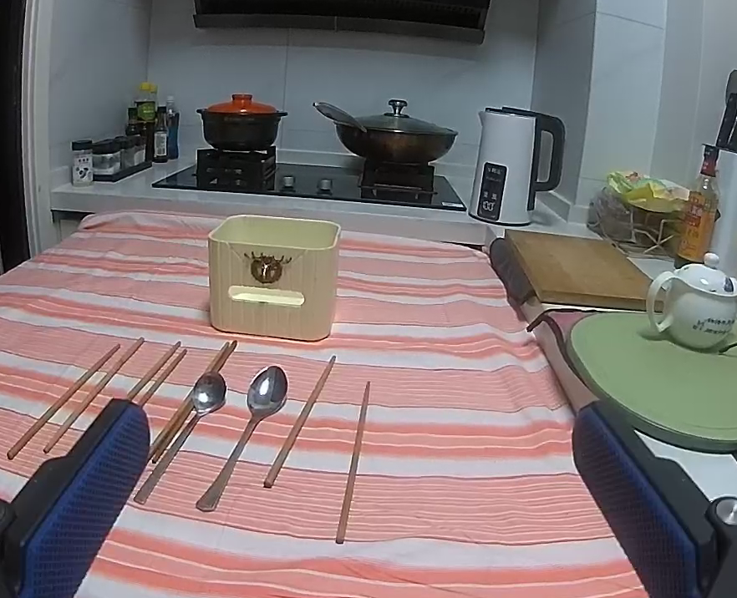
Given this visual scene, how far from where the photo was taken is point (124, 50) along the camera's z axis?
1.28 metres

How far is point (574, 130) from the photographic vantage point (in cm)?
112.6

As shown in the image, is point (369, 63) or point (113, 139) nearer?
point (113, 139)

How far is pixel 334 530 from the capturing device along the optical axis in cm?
37.2

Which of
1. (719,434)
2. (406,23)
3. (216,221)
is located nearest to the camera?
(719,434)

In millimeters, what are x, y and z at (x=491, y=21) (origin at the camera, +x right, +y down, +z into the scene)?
(391, -854, 1396)

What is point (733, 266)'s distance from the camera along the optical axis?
819mm

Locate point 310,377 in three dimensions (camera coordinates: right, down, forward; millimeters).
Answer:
(-66, 90, 579)

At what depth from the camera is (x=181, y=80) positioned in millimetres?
1487

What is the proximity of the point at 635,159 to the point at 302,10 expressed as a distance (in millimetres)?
1001

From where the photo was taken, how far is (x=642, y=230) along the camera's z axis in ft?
3.11

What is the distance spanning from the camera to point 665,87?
98.0 cm

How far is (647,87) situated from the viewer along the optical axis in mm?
1002

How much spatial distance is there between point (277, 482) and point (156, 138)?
1.34 meters

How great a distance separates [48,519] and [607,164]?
1.24m

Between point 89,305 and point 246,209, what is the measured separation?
45.6cm

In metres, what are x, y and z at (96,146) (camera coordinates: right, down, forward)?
(-0.685, -0.370, 1.120)

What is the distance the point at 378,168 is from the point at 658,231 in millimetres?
703

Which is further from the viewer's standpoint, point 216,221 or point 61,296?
point 216,221

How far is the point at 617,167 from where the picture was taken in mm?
1085

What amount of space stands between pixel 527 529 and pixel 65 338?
0.57 m

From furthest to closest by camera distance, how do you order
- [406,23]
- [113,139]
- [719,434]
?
[406,23] → [113,139] → [719,434]
